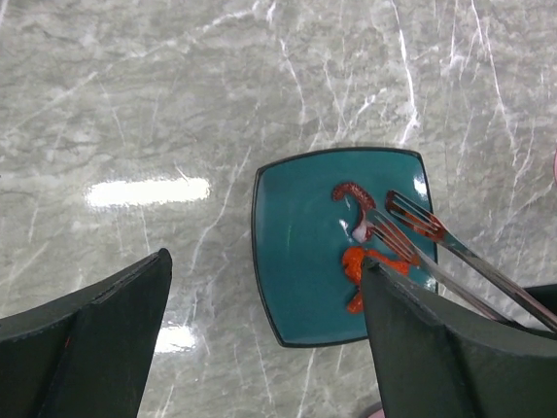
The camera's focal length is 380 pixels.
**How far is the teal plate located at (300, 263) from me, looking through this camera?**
36 cm

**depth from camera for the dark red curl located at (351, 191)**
37 cm

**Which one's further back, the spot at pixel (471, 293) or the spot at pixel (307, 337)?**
the spot at pixel (471, 293)

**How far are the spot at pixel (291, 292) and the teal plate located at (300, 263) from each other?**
3 cm

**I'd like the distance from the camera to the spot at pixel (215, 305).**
36 cm

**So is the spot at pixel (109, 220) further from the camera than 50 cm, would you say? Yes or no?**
no

